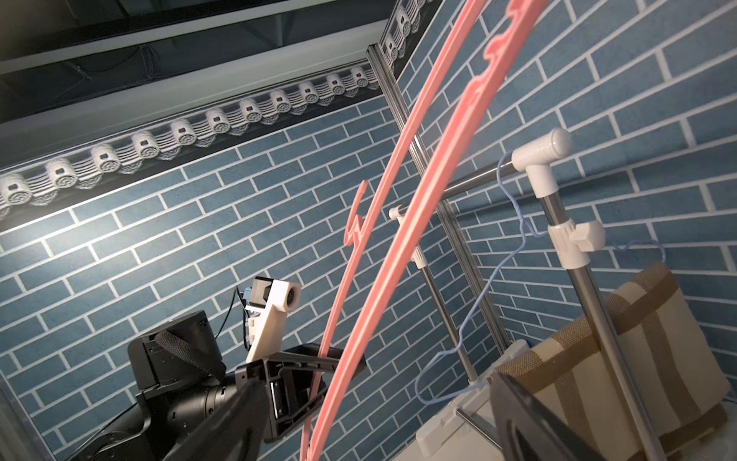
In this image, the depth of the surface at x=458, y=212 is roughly 75 centimeters.
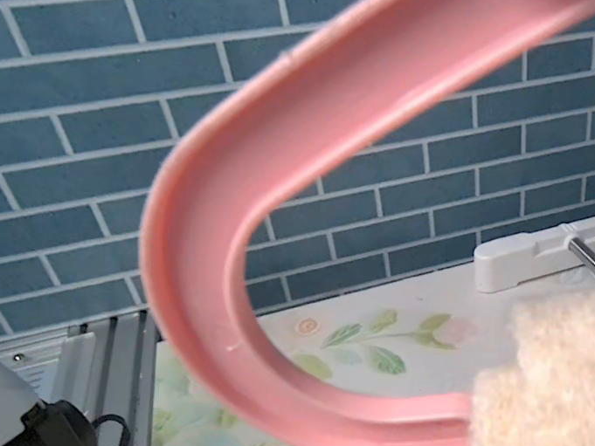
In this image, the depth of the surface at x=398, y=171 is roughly 70 centimeters.
